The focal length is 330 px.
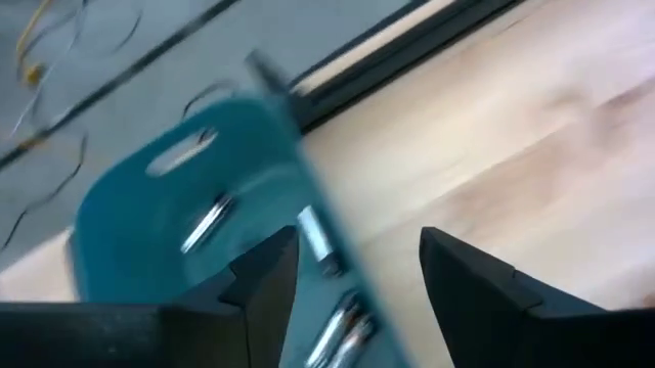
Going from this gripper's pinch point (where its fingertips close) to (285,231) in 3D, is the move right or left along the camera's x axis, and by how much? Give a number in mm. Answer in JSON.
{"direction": "left", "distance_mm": 24}

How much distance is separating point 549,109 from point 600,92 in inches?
1.26

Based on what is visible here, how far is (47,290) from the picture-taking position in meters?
0.283

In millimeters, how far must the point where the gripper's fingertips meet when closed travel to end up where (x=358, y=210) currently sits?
124

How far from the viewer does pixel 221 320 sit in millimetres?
52

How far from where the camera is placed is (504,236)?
205 mm

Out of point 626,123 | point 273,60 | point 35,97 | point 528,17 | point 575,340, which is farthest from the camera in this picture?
point 35,97

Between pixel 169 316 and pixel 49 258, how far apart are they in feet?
1.147

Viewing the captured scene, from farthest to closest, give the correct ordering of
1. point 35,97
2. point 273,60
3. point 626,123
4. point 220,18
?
point 35,97 → point 220,18 → point 273,60 → point 626,123

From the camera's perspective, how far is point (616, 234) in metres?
0.189

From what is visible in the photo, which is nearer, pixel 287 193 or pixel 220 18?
pixel 287 193

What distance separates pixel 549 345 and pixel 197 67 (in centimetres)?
164.6

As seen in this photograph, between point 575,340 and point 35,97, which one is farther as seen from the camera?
point 35,97

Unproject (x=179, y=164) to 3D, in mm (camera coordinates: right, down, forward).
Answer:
(-99, -15, 217)

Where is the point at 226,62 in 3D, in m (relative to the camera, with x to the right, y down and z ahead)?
(-0.450, -0.537, 1.425)

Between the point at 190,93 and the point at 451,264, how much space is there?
156.0 centimetres

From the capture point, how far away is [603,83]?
213 mm

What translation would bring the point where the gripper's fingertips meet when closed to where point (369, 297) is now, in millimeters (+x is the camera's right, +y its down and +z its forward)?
(14, 50, 98)

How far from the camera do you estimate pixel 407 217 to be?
0.223m

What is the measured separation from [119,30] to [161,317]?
2.133 meters

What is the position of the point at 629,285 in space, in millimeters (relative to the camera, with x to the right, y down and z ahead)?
(166, 55, 182)

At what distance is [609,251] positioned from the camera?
18.8 cm

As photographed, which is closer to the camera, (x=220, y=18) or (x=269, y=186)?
(x=269, y=186)

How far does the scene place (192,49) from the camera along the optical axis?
150.3 cm

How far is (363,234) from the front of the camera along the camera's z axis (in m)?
0.228

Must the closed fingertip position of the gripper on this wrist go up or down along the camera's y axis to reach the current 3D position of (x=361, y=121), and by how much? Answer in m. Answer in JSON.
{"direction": "up", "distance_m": 0.069}

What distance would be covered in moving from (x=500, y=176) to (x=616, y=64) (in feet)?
0.345
